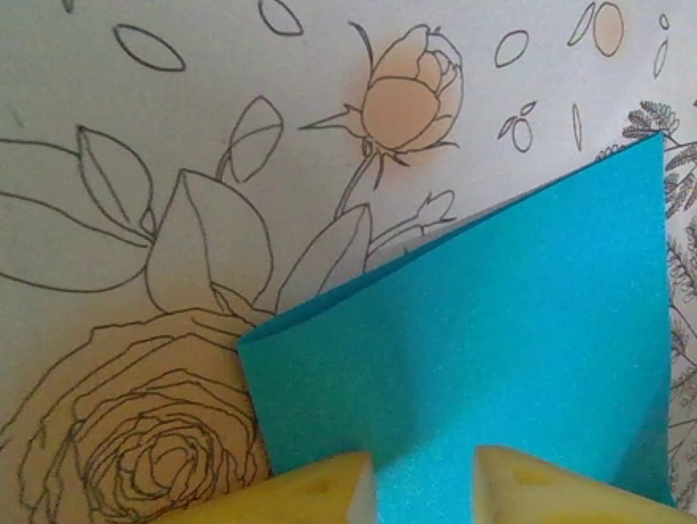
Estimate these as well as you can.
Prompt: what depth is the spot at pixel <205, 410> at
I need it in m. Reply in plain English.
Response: It's 0.078 metres away.

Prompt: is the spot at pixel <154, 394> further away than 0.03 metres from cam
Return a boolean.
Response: True

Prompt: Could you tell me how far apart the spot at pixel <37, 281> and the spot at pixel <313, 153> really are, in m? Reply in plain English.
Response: I'd say 0.034 metres.

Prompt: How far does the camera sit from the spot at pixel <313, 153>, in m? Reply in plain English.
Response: About 0.079 metres from the camera.

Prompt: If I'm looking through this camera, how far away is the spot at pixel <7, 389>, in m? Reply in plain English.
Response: I'd say 0.066 metres.

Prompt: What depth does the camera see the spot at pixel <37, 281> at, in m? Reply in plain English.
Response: Looks like 0.065 metres.

